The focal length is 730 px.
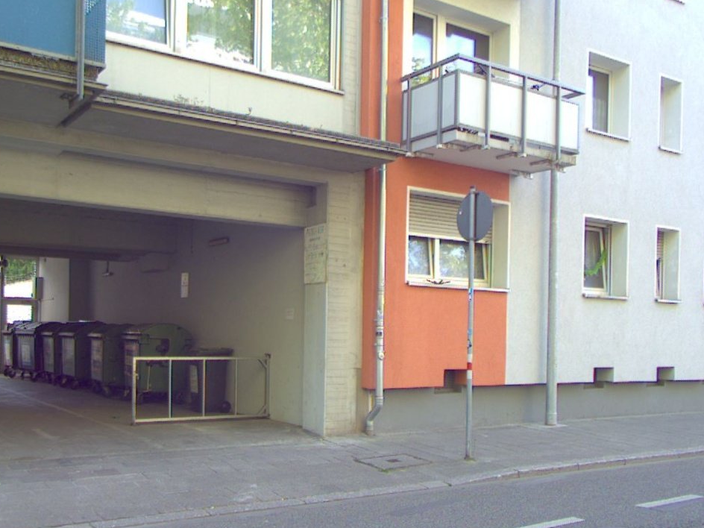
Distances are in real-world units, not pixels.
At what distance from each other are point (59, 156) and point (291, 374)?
14.7 feet

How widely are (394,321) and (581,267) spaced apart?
495cm

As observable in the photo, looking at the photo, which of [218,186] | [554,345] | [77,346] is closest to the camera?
[218,186]

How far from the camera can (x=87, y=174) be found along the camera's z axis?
863 centimetres

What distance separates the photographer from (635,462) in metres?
9.32

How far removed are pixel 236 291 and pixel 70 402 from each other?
11.0ft

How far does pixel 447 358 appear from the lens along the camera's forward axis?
1129 cm

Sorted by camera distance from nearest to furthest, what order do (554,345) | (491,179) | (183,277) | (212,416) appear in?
(212,416), (491,179), (554,345), (183,277)

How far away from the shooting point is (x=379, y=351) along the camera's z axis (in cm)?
1026

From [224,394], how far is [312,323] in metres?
3.07

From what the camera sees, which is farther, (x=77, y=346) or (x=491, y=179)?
(x=77, y=346)

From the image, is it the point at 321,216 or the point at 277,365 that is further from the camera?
the point at 277,365

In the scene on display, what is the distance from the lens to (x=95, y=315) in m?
17.8

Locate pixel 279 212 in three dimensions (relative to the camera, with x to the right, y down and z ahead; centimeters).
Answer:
(-103, -68, 1038)

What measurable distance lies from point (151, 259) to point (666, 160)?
10.1 meters

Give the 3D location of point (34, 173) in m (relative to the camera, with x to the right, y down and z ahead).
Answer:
(-3.70, -1.03, 8.25)

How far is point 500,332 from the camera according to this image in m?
12.0

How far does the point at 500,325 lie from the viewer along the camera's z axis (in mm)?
12035

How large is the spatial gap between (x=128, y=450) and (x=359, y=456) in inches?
106

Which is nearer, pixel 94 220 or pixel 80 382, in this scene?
pixel 94 220

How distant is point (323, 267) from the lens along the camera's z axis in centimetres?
1012

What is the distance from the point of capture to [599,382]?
13.9 metres

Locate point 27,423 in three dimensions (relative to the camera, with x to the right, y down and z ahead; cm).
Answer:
(-432, 203, 921)
